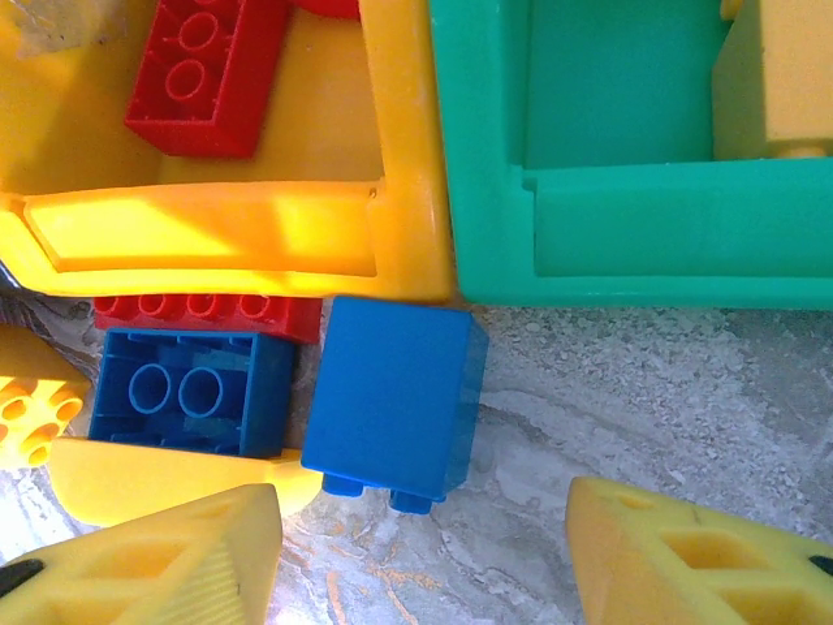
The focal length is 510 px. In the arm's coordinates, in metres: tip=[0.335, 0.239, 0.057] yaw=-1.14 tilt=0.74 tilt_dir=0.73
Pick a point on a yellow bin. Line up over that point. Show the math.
Yellow bin: at (336, 208)
Spot straight below the gripper: (434, 501)
Offset right in the image ≈ -0.014 m
Offset up in the image ≈ 0.057 m
Image right, in the arm's axes = (cos(yaw), sin(yaw)) = (cos(-1.14), sin(-1.14)) = (0.418, -0.909)
Image up, in the arm's axes = (-sin(yaw), cos(yaw)) = (0.909, 0.418)
Move = offset right · image right + offset up · image up = -0.014 · (0.418, -0.909) + 0.057 · (0.909, 0.418) = (0.046, 0.037) m
Target = tip + move = (0.335, 0.239) + (0.046, 0.037) = (0.381, 0.276) m
Length of the move = √(0.046² + 0.037²) = 0.059 m
Lined up before moving (within 0.02 m)? 0.059 ≥ 0.02, so no
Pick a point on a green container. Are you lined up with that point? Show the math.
Green container: at (591, 198)
Spot straight below the gripper: (434, 501)
Offset right in the image ≈ 0.035 m
Offset up in the image ≈ 0.052 m
Image right, in the arm's axes = (cos(yaw), sin(yaw)) = (cos(-1.14), sin(-1.14)) = (0.418, -0.909)
Image up, in the arm's axes = (-sin(yaw), cos(yaw)) = (0.909, 0.418)
Move = offset right · image right + offset up · image up = 0.035 · (0.418, -0.909) + 0.052 · (0.909, 0.418) = (0.062, -0.010) m
Target = tip + move = (0.335, 0.239) + (0.062, -0.010) = (0.397, 0.229) m
Length of the move = √(0.062² + (-0.010)²) = 0.063 m
Lined up (within 0.02 m)? 0.063 ≥ 0.02, so no
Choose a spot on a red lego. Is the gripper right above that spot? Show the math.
Red lego: at (288, 318)
Spot straight below the gripper: (434, 501)
Offset right in the image ≈ -0.039 m
Offset up in the image ≈ 0.043 m
Image right, in the arm's axes = (cos(yaw), sin(yaw)) = (cos(-1.14), sin(-1.14)) = (0.418, -0.909)
Image up, in the arm's axes = (-sin(yaw), cos(yaw)) = (0.909, 0.418)
Move = offset right · image right + offset up · image up = -0.039 · (0.418, -0.909) + 0.043 · (0.909, 0.418) = (0.023, 0.053) m
Target = tip + move = (0.335, 0.239) + (0.023, 0.053) = (0.358, 0.292) m
Length of the move = √(0.023² + 0.053²) = 0.058 m
Lined up (within 0.02 m)? 0.058 ≥ 0.02, so no
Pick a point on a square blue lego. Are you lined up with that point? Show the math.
Square blue lego: at (400, 376)
Spot straight below the gripper: (434, 501)
Offset right in the image ≈ -0.006 m
Offset up in the image ≈ 0.025 m
Image right, in the arm's axes = (cos(yaw), sin(yaw)) = (cos(-1.14), sin(-1.14)) = (0.418, -0.909)
Image up, in the arm's axes = (-sin(yaw), cos(yaw)) = (0.909, 0.418)
Move = offset right · image right + offset up · image up = -0.006 · (0.418, -0.909) + 0.025 · (0.909, 0.418) = (0.020, 0.016) m
Target = tip + move = (0.335, 0.239) + (0.020, 0.016) = (0.355, 0.255) m
Length of the move = √(0.020² + 0.016²) = 0.026 m
Lined up (within 0.02 m)? 0.026 ≥ 0.02, so no
